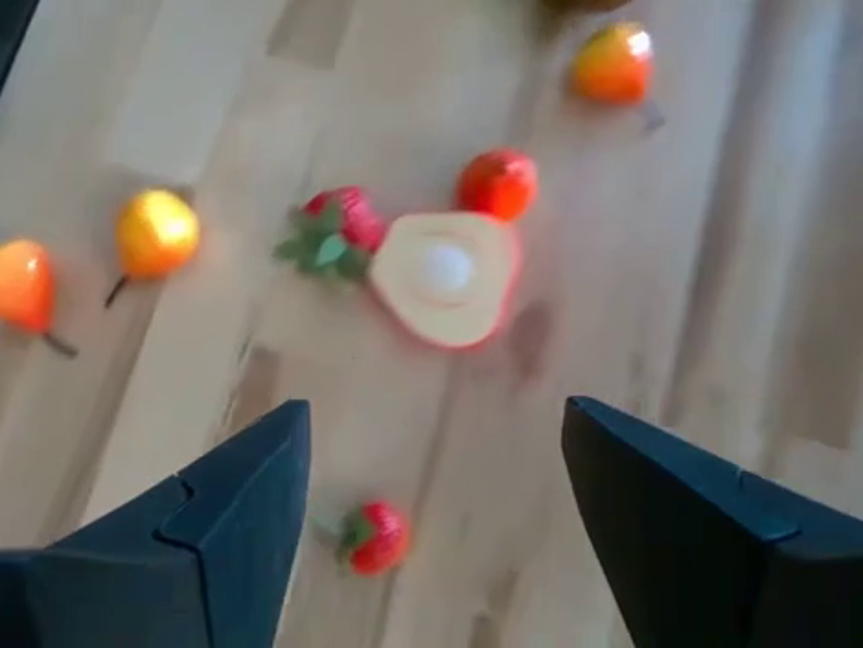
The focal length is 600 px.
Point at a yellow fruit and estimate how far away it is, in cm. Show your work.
Location: (155, 232)
Edge pixels: (157, 188), (157, 278)
Apparent span = 278 - 188 = 90 px
True span ~ 3.5 cm
Distance = focal length * true span / apparent span = 600 * 3.5 / 90 = 23.3 cm
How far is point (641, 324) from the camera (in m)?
0.259
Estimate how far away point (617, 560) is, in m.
0.086
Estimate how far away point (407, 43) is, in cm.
26.8
